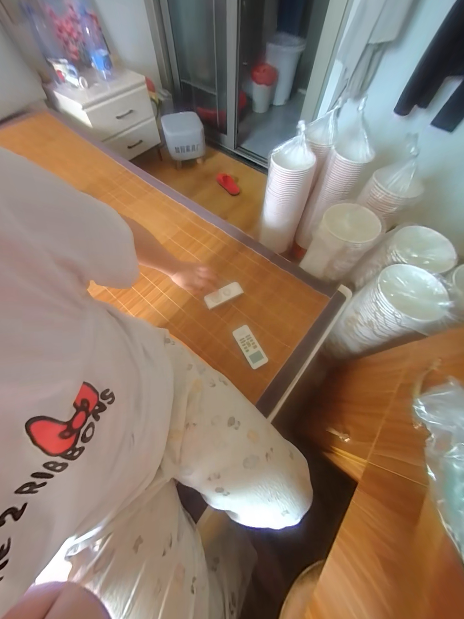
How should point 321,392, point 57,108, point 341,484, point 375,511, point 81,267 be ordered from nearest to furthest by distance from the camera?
point 81,267 → point 375,511 → point 341,484 → point 321,392 → point 57,108

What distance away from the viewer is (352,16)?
2.447 feet

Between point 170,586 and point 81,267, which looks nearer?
point 81,267

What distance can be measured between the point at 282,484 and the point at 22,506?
1.206 ft

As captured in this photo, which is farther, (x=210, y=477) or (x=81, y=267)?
(x=210, y=477)

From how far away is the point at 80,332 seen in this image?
19.1 cm

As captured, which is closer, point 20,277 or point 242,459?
point 20,277

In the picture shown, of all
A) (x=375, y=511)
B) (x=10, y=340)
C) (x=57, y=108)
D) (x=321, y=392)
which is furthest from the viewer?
(x=57, y=108)

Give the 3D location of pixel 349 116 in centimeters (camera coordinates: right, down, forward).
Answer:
(56.6, -93.4, 94.9)

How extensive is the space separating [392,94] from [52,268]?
4.445 feet

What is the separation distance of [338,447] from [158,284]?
694 mm

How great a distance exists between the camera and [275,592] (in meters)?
0.575

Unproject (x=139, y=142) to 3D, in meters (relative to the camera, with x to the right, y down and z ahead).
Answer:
(-0.658, -1.185, 1.395)

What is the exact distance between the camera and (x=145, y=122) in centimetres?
133.8

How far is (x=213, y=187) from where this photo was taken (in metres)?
1.524

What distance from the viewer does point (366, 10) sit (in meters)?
0.706

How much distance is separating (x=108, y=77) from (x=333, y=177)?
1.513 metres

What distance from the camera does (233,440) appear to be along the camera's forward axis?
369 mm

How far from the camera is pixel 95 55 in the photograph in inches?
45.46

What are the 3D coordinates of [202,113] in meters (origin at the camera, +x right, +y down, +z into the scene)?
(-0.264, -1.722, 1.729)

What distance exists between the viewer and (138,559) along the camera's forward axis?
0.312 meters

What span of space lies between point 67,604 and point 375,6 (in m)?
1.626

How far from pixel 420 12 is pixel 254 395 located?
138.5cm
